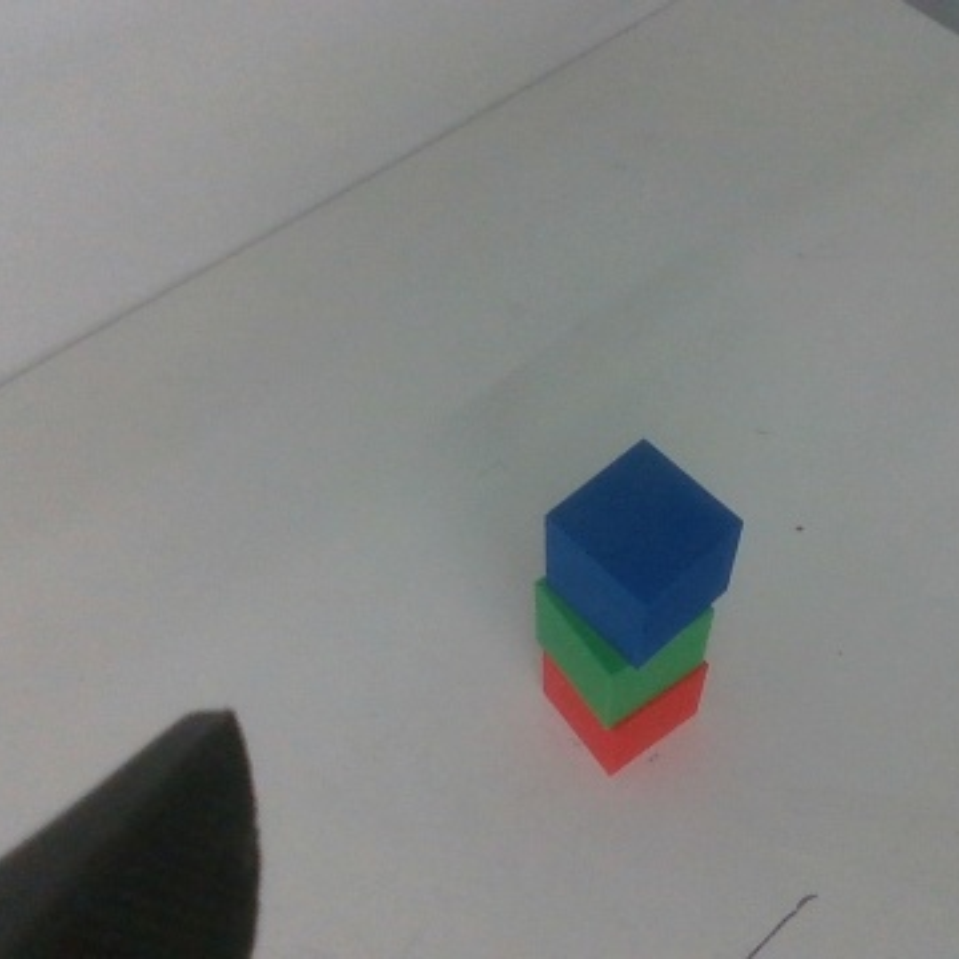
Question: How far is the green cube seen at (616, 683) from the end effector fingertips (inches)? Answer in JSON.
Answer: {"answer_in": 13.1}

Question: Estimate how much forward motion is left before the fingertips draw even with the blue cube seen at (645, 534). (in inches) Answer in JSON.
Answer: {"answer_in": 11.1}

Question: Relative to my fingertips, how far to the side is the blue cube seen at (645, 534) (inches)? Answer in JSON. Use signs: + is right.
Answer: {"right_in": 0.6}

